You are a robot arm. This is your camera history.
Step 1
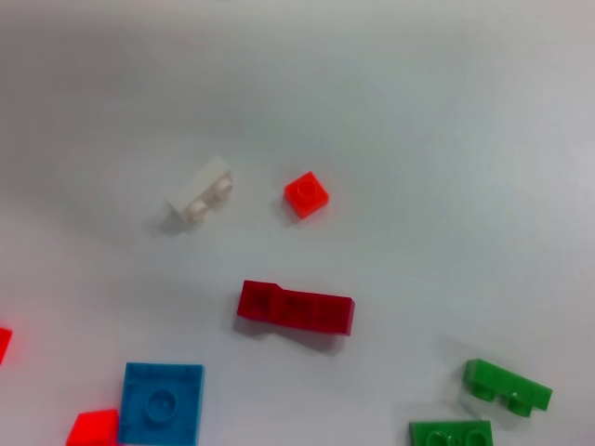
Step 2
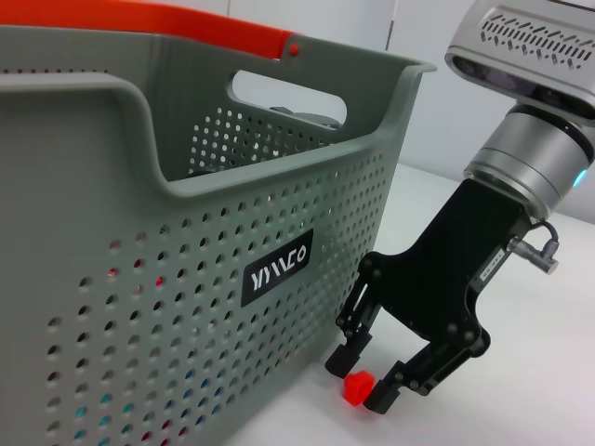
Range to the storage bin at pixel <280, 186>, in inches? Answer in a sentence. The z-distance from the camera to the storage bin at pixel <280, 186> is 9.5 inches.
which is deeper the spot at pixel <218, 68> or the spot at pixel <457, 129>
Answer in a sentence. Of the spot at pixel <218, 68> and the spot at pixel <457, 129>, the more distant from the viewpoint is the spot at pixel <457, 129>.
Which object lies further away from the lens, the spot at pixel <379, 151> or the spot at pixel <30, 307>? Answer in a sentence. Of the two, the spot at pixel <379, 151> and the spot at pixel <30, 307>, the farther is the spot at pixel <379, 151>.
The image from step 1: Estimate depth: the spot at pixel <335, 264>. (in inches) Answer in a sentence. The distance between the lens and the spot at pixel <335, 264> is 10.3 inches.
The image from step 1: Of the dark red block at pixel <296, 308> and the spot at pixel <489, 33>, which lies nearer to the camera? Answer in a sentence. Comparing how far the dark red block at pixel <296, 308> and the spot at pixel <489, 33> are from the camera, the nearer is the dark red block at pixel <296, 308>.
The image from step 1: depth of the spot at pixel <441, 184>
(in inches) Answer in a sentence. The spot at pixel <441, 184> has a depth from the camera of 10.8 inches.
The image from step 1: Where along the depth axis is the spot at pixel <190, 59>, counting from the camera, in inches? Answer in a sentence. The spot at pixel <190, 59> is at a depth of 11.6 inches.
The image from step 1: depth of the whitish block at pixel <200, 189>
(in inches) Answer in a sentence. The estimated depth of the whitish block at pixel <200, 189> from the camera is 10.1 inches.
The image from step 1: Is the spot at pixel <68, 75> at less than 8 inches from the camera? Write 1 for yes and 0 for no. 0
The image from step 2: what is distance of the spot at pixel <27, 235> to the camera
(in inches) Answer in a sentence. The estimated depth of the spot at pixel <27, 235> from the camera is 6.0 inches.
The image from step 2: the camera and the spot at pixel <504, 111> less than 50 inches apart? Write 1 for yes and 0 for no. 1
